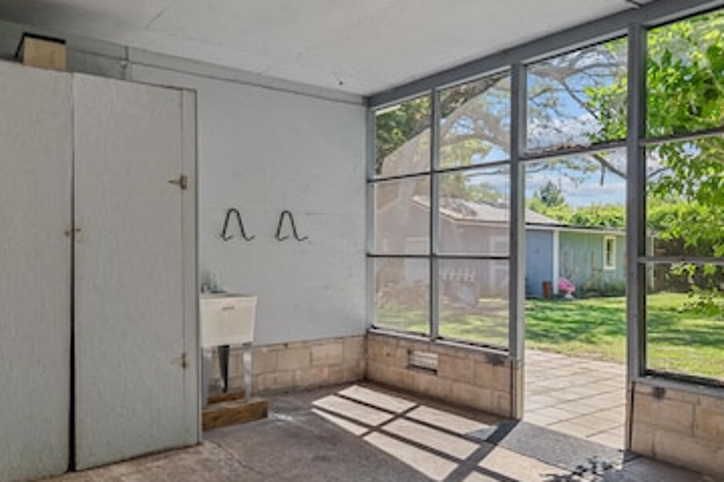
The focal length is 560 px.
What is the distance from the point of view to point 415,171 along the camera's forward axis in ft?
19.2

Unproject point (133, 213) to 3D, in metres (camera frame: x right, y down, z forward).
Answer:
(-1.53, -0.18, 3.52)

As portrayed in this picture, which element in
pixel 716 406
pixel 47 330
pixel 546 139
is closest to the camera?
pixel 47 330

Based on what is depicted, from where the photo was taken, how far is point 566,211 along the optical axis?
18.1 ft

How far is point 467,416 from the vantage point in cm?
490

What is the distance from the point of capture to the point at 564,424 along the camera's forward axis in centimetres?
480

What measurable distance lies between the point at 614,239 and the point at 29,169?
442 centimetres

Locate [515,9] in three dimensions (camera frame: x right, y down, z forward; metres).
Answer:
(1.05, -1.65, 4.15)

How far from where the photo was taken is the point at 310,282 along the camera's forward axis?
568cm

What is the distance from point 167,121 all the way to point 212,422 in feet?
7.58

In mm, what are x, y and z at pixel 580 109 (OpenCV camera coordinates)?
(1661, -1036, 4672)

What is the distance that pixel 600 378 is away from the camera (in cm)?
657

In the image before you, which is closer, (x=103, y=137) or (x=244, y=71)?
(x=103, y=137)

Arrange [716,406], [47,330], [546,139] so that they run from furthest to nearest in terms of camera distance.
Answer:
[546,139] > [716,406] > [47,330]

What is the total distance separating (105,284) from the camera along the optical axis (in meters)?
3.38

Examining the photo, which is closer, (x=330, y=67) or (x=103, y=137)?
(x=103, y=137)

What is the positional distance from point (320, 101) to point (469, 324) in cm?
269

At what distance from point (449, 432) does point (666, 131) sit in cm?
266

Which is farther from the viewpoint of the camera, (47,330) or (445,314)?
(445,314)

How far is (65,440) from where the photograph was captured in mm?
3189

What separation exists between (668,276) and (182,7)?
3.88 m

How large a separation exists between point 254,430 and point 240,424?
0.60 ft

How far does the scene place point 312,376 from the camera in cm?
565
